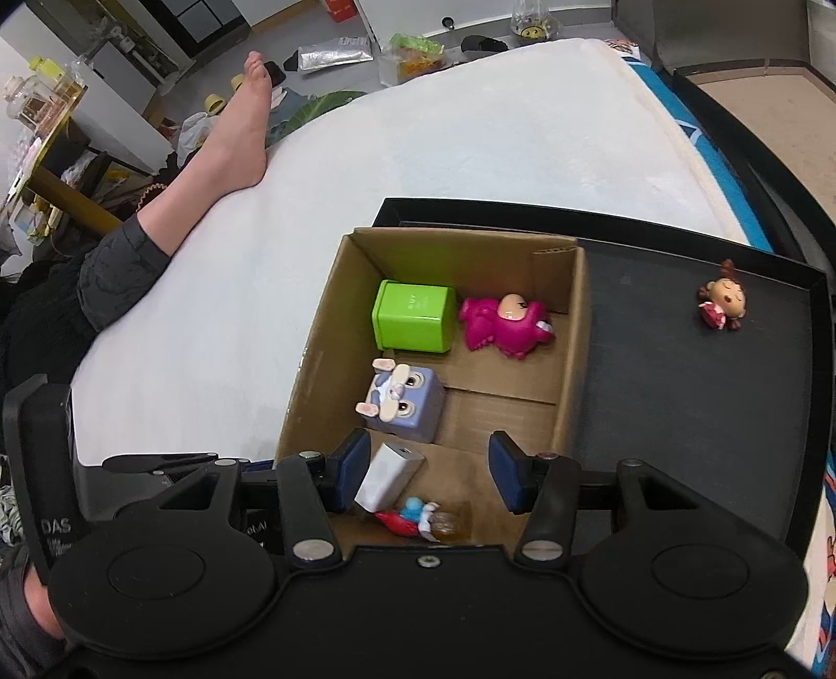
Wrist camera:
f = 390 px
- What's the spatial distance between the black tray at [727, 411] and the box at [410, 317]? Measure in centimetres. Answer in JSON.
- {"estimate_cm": 25.6}
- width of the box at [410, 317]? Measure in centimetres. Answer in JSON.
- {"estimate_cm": 6.2}
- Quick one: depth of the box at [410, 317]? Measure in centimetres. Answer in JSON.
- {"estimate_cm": 27.3}
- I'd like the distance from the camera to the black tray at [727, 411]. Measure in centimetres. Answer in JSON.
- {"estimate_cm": 23.4}
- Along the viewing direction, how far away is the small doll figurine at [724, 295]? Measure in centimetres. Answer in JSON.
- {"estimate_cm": 23.2}
